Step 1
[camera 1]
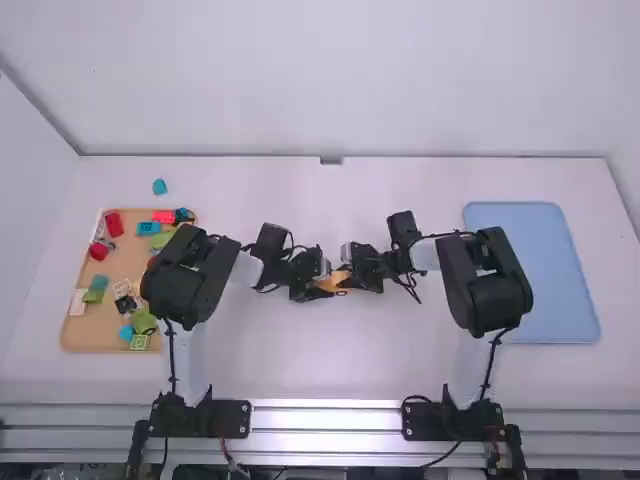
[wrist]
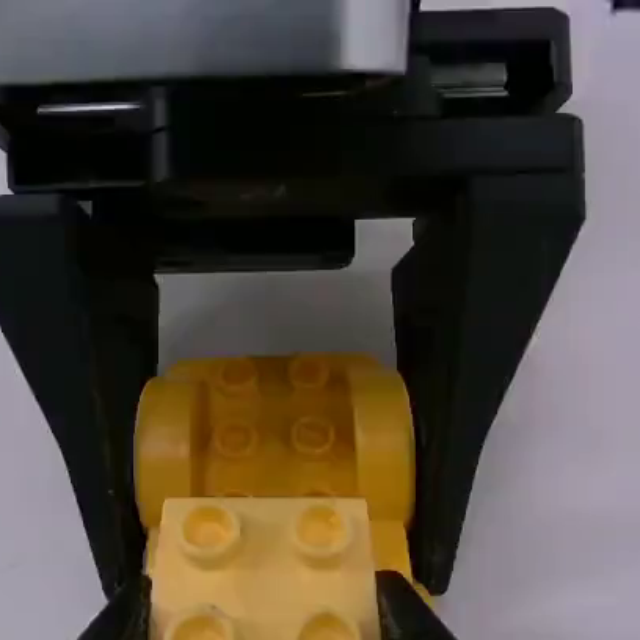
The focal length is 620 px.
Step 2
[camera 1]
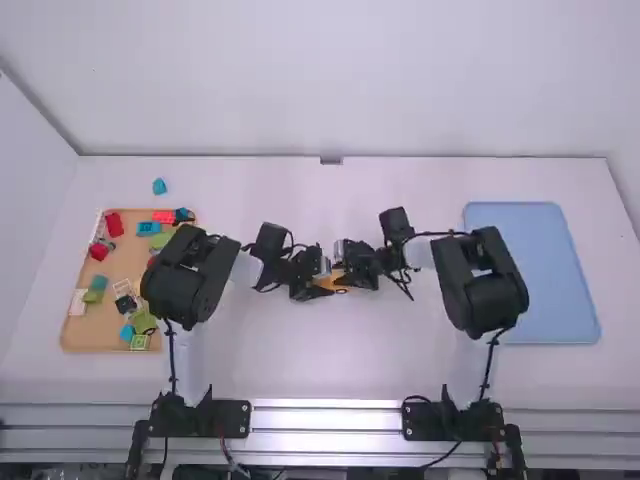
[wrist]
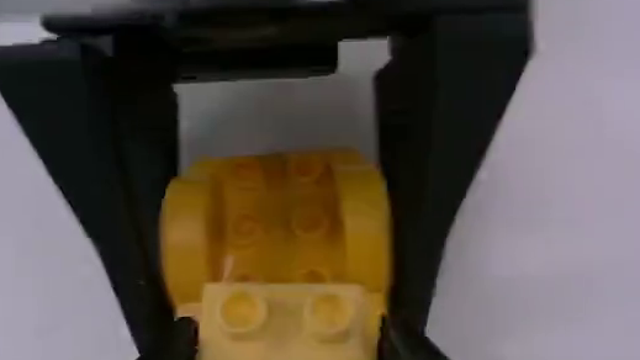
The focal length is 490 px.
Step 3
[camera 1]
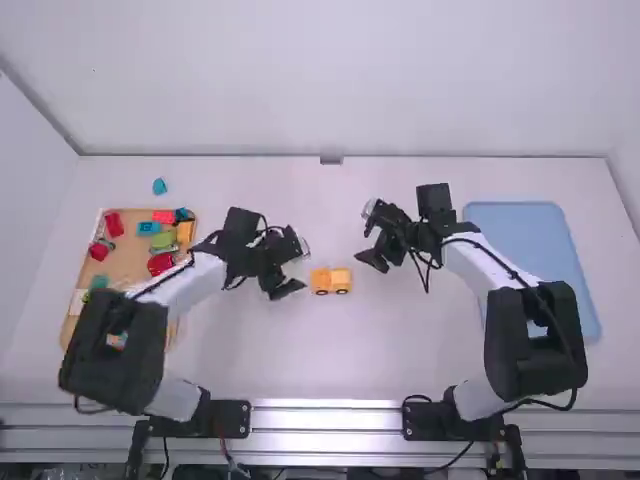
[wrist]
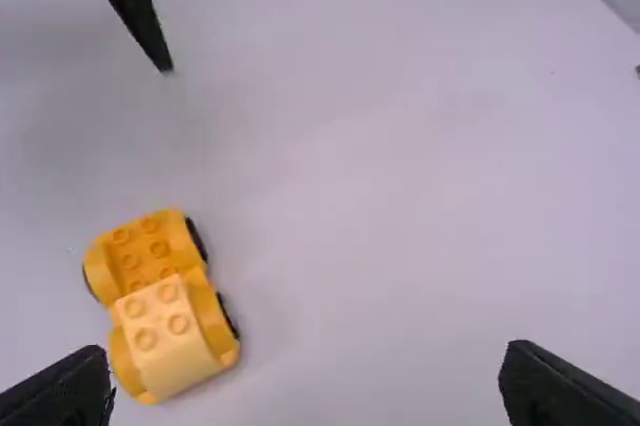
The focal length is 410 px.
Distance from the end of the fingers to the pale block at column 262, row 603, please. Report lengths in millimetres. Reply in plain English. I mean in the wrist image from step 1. 13 mm away.
